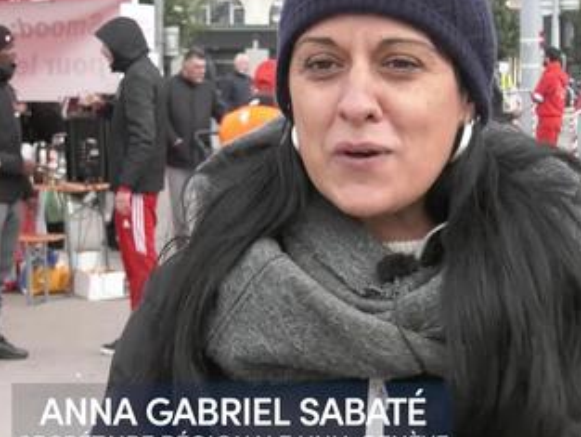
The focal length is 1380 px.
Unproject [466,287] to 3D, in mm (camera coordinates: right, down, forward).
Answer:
(205, 80, 1614)

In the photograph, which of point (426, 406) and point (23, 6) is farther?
point (23, 6)

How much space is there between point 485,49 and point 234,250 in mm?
401

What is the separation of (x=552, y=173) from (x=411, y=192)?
21 cm

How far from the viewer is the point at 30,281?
1072 cm

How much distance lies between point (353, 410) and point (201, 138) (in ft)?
34.1

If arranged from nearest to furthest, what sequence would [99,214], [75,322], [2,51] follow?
[2,51] < [75,322] < [99,214]

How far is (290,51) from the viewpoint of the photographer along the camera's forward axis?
1.73 metres

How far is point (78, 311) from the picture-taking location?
33.9 ft

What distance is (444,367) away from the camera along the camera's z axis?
1603mm

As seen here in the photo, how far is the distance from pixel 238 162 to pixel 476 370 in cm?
48

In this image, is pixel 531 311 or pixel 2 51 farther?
pixel 2 51

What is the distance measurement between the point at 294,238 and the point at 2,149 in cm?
679

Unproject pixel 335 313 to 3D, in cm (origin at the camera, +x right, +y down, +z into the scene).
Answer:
(5, 11, 161)

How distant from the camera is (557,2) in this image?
65.3ft

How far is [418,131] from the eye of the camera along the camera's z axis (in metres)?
1.65

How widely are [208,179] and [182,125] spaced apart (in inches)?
375

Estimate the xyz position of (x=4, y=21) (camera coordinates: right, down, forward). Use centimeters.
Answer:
(-254, -175, 1217)

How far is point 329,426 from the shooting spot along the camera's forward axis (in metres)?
1.67

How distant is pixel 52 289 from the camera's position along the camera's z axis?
36.7ft

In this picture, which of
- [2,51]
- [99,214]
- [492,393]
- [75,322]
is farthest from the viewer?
[99,214]

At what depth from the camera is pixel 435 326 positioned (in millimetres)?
1610
